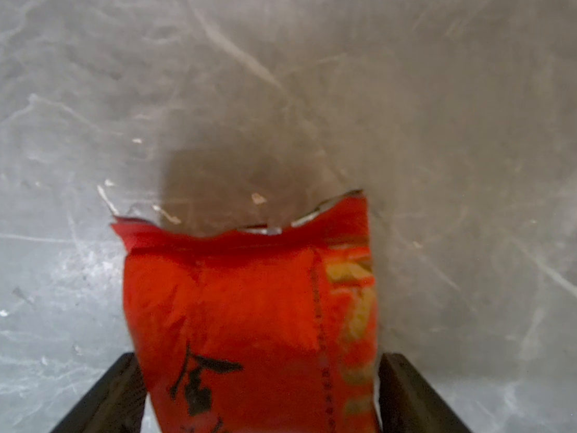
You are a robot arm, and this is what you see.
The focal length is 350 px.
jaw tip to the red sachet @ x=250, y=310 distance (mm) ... 32
